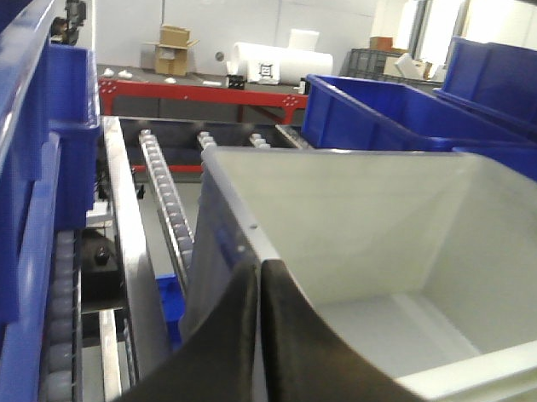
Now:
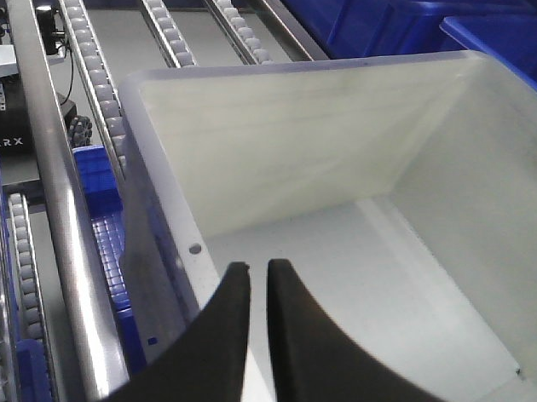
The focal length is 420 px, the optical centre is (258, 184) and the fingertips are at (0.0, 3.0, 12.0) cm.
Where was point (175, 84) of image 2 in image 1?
[237, 155]
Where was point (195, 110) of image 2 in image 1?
[250, 177]
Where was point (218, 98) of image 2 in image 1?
[267, 170]
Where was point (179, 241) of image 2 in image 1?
[242, 223]
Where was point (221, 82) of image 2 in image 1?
[268, 157]
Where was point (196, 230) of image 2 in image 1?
[254, 219]
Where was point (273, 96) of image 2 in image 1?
[307, 172]
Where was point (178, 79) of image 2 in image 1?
[239, 152]
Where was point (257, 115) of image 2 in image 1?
[296, 187]
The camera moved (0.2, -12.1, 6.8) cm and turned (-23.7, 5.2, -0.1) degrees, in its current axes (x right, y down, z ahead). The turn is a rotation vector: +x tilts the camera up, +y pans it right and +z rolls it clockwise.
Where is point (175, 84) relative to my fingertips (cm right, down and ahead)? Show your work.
Same point in image 1: (237, 155)
Lens distortion: small
With the camera's turn undone = (237, 155) rotated by (23.7, -5.2, 0.1) degrees = (193, -38)
Parallax in y = -38 − 84 = -122 px
Pixels from centre = -38 − 184 = -222 px
Depth = (focal length × move down − pixels from centre × move ahead) ÷ parallax = (420 × (-12.1) − (-222) × 6.8) ÷ (-122) = (-5082 − (-1509.6)) ÷ (-122) = -3572.4 ÷ (-122) = 29.3 cm
Right of the camera = (x − centre x) × depth ÷ focal length = (175 − 258) × 29.3 ÷ 420 = -5.8 cm
Down from the camera = (y − centre y) × depth ÷ focal length = (84 − 184) × 29.3 ÷ 420 = -7.0 cm
Offset = (right, down, depth) − fingertips = (-5.8, -7.0, 29.3) − (0.0, 3.0, 12.0) = (-5.8, -10.0, 17.3) cm
If I closed now, would that point be between the fingertips? no
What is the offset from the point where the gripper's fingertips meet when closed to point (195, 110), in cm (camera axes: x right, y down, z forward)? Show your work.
Same point in image 1: (250, 177)
Lens distortion: small
With the camera's turn undone = (250, 177) rotated by (23.7, -5.2, 0.1) degrees = (209, -10)
Parallax in y = -10 − 110 = -120 px
Pixels from centre = -10 − 184 = -194 px
Depth = (focal length × move down − pixels from centre × move ahead) ÷ parallax = (420 × (-12.1) − (-194) × 6.8) ÷ (-120) = (-5082 − (-1319.2)) ÷ (-120) = -3762.8 ÷ (-120) = 31.4 cm
Right of the camera = (x − centre x) × depth ÷ focal length = (195 − 258) × 31.4 ÷ 420 = -4.7 cm
Down from the camera = (y − centre y) × depth ÷ focal length = (110 − 184) × 31.4 ÷ 420 = -5.5 cm
Offset = (right, down, depth) − fingertips = (-4.7, -5.5, 31.4) − (0.0, 3.0, 12.0) = (-4.7, -8.5, 19.4) cm
If I closed now, would that point be between the fingertips? no
